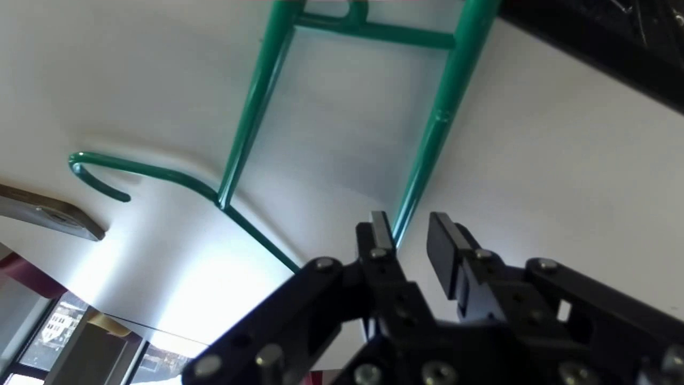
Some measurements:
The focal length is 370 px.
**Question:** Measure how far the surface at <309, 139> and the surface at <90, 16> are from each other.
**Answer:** ~10.1 centimetres

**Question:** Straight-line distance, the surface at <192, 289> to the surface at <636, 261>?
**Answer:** ~53.5 centimetres

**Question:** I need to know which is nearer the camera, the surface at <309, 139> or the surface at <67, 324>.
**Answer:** the surface at <309, 139>

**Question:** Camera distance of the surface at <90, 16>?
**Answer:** ~14.5 centimetres

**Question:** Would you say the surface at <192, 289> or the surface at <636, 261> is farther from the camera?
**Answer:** the surface at <192, 289>

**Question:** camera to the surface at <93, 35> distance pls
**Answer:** ~15.4 centimetres

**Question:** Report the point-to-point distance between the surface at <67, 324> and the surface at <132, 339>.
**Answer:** ~111.0 centimetres

